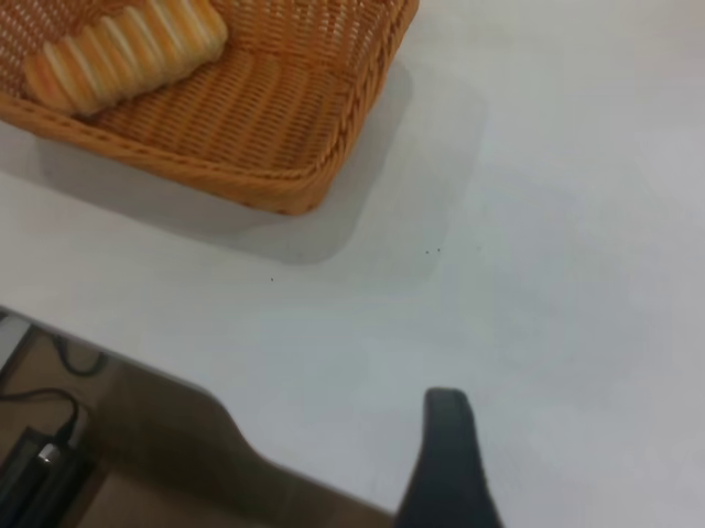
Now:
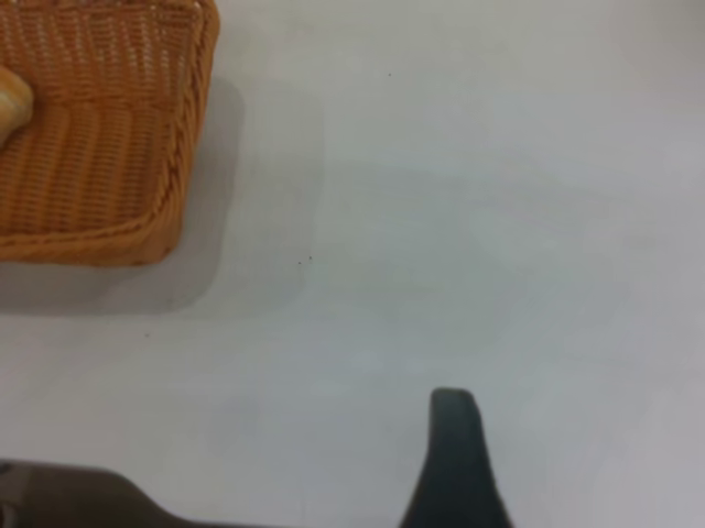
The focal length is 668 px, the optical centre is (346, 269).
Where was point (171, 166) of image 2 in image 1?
[341, 128]
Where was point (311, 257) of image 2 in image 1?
[440, 250]
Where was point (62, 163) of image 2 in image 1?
[237, 104]
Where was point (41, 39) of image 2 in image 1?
out of view
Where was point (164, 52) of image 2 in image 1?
[356, 23]
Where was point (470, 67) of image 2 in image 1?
[649, 105]
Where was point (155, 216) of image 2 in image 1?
[316, 170]
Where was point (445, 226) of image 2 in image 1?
[582, 254]
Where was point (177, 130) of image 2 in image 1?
[355, 97]
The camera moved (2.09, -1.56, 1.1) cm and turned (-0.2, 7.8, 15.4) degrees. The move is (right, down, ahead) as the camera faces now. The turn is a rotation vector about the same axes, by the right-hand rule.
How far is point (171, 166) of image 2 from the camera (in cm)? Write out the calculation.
In image 1: (341, 128)
Lens distortion: small
Corrected for the turn = (341, 128) rotated by (0.2, -7.8, -15.4) degrees = (212, 142)
Parallax in x = 212 − 171 = 41 px
Pixels from centre = 212 − 346 = -134 px
Depth = (focal length × move right − pixels from centre × move ahead) / parallax = (668 × 2.09 − (-134) × 1.1) / 41 = (1396.12 − (-147.4)) / 41 = 1543.52 / 41 = 37.6 cm
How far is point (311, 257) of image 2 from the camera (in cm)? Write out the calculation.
In image 1: (440, 250)
Lens distortion: small
Corrected for the turn = (440, 250) rotated by (0.2, -7.8, -15.4) degrees = (341, 236)
Parallax in x = 341 − 311 = 30 px
Pixels from centre = 341 − 346 = -5 px
Depth = (focal length × move right − pixels from centre × move ahead) / parallax = (668 × 2.09 − (-5) × 1.1) / 30 = (1396.12 − (-5.5)) / 30 = 1401.62 / 30 = 46.7 cm
